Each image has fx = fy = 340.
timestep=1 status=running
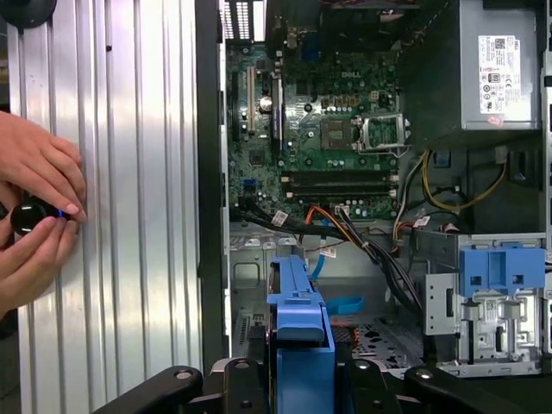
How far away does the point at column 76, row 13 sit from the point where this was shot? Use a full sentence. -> The range from the camera to the point at column 76, row 13 is 48 centimetres.
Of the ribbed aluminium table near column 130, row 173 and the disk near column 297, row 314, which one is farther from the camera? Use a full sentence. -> In terms of distance to the camera, between the disk near column 297, row 314 and the ribbed aluminium table near column 130, row 173 the larger belongs to the ribbed aluminium table.
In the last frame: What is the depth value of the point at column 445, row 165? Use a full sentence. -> The distance from the camera to the point at column 445, row 165 is 49 centimetres.
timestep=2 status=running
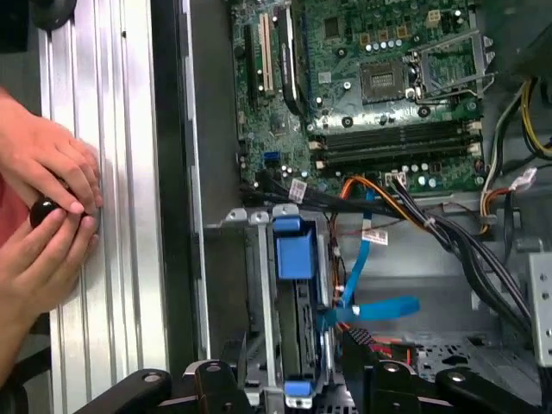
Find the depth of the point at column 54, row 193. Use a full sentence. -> Along the camera's viewing axis, the point at column 54, row 193 is 40 centimetres out.
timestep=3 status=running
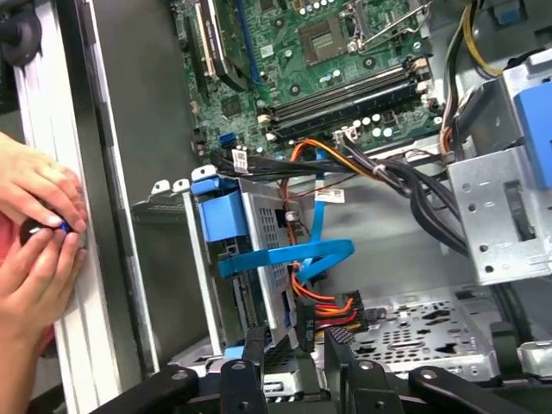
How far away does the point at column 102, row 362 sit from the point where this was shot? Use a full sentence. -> Measured from the camera, the point at column 102, row 362 is 45 centimetres away.
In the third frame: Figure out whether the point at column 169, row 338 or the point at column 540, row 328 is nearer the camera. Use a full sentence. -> Of the point at column 540, row 328 and the point at column 169, row 338, nearest the camera position is the point at column 540, row 328.
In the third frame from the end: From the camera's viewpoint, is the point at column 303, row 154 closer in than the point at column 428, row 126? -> no
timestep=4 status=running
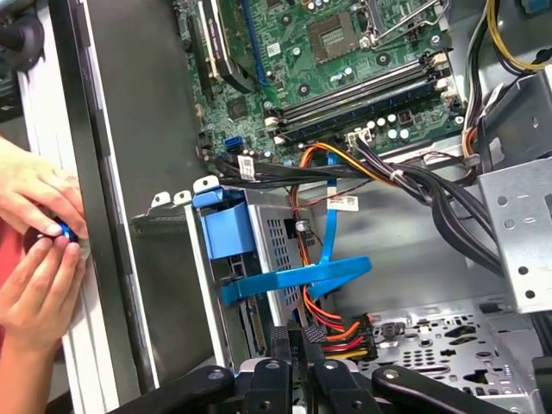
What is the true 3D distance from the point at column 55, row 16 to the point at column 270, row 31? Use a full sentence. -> The estimated distance from the point at column 270, row 31 to the point at column 55, row 16 is 19 centimetres.
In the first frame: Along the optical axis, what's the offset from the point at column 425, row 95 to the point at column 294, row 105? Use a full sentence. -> The front-to-back separation from the point at column 425, row 95 back to the point at column 294, row 105 is 6 centimetres.
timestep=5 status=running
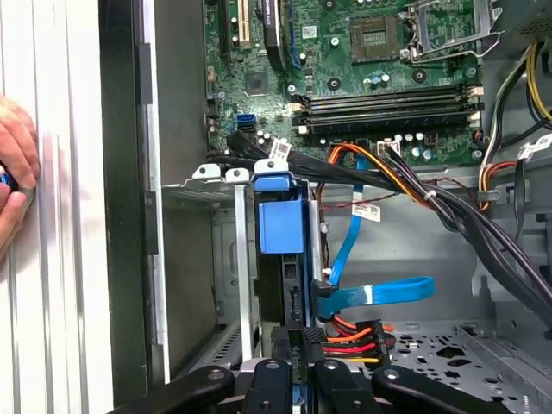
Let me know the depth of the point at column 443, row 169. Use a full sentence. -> The point at column 443, row 169 lies at roughly 30 centimetres from the camera.
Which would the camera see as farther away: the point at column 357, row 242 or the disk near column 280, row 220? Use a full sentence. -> Comparing the disk near column 280, row 220 and the point at column 357, row 242, the more distant object is the point at column 357, row 242.
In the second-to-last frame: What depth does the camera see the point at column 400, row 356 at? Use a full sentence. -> The point at column 400, row 356 sits 23 centimetres from the camera.
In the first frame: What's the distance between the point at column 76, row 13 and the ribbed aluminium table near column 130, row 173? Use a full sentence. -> The point at column 76, row 13 and the ribbed aluminium table near column 130, row 173 sit about 24 centimetres from each other.
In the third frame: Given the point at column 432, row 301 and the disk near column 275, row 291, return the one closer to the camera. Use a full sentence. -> In the depth comparison of the point at column 432, row 301 and the disk near column 275, row 291, the closer one is the disk near column 275, row 291.
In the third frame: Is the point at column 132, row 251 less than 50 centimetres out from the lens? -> yes
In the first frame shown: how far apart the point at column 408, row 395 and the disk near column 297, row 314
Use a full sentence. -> The disk near column 297, row 314 lies at a distance from the point at column 408, row 395 of about 5 centimetres.
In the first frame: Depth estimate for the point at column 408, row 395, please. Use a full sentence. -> The camera is separated from the point at column 408, row 395 by 11 centimetres.
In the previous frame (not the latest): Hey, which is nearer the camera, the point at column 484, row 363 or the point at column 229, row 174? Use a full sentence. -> Of the point at column 484, row 363 and the point at column 229, row 174, the camera is closer to the point at column 484, row 363.
